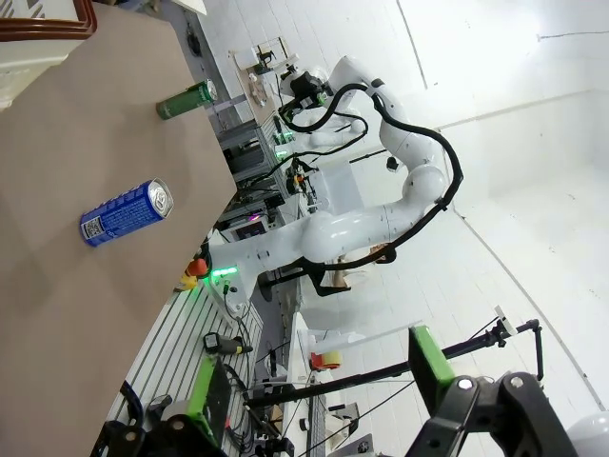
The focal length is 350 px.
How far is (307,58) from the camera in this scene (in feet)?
12.449

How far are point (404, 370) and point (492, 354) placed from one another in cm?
237.3

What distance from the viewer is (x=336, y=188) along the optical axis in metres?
2.776

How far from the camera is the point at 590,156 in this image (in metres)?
3.981

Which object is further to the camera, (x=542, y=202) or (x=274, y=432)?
(x=542, y=202)

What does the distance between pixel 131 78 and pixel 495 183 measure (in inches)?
193.61

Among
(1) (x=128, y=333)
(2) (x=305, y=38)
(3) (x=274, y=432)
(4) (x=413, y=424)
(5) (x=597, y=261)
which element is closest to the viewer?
(1) (x=128, y=333)

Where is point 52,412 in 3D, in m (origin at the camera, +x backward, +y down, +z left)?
(-0.274, 0.194, 0.271)

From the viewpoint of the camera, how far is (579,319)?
2.287 m

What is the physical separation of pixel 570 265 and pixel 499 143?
80.08 inches

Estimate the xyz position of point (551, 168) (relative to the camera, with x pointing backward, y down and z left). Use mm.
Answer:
(-4166, -1015, -3815)

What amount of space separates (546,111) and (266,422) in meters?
5.165

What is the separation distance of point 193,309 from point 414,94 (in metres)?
3.983

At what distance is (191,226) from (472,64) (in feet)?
14.143

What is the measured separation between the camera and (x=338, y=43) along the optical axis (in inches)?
144.59

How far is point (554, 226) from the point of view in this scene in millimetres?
3402

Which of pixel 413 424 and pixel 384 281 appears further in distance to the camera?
pixel 384 281

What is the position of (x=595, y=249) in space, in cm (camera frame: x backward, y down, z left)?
(-278.6, 15.1, -325.8)

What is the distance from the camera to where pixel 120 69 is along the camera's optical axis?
0.625 meters

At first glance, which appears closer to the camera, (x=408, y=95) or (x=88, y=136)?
(x=88, y=136)

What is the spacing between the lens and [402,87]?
3880 millimetres

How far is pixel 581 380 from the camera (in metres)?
1.841

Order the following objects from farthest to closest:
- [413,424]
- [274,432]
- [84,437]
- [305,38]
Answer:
[305,38] → [413,424] → [274,432] → [84,437]
